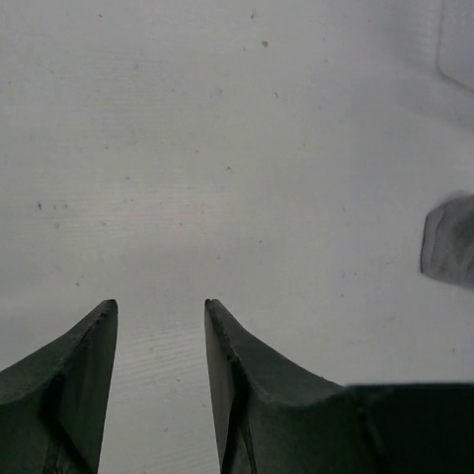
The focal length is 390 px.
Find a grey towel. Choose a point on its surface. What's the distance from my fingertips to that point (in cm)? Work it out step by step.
Where the fingertips would meet: at (161, 303), depth ≈ 14.8 cm
Grey towel: at (456, 256), depth ≈ 43.0 cm
Ahead = object depth − fingertip depth = 43.0 − 14.8 = 28.2 cm
Right of the fingertips ≈ 31.7 cm
Down from the fingertips ≈ -0.6 cm
Distance = √(ahead² + right² + down²) = √(28.2² + 31.7² + (-0.6)²) = 42.4 cm
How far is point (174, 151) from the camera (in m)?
0.318
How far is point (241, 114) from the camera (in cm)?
34.2
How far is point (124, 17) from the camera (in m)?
0.305
